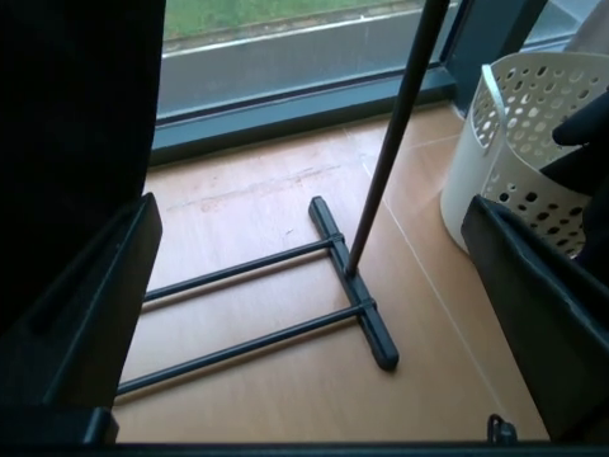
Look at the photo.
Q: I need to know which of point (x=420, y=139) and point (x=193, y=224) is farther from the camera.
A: Point (x=420, y=139) is deeper.
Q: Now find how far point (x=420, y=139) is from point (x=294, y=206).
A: About 399 millimetres, straight-line.
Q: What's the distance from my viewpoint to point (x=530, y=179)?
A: Point (x=530, y=179) sits about 627 millimetres away.
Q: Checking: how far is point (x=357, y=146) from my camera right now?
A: 1108 millimetres or so.
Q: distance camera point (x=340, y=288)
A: About 848 millimetres.
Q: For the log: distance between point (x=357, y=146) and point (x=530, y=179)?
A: 539 millimetres or so.
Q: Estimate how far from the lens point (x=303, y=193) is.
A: Roughly 996 millimetres from the viewpoint.
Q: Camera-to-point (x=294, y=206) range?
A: 972 millimetres from the camera.
